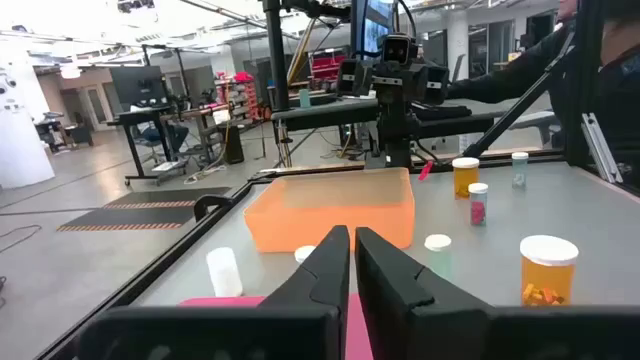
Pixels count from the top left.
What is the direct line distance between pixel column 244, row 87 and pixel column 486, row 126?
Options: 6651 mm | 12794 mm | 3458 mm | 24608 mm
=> 3458 mm
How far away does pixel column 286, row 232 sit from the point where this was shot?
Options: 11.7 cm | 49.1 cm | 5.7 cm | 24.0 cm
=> 49.1 cm
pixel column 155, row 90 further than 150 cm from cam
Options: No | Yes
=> Yes
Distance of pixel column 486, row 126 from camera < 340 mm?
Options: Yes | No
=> No
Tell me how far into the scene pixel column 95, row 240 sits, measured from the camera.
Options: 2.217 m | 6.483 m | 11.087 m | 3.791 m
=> 2.217 m
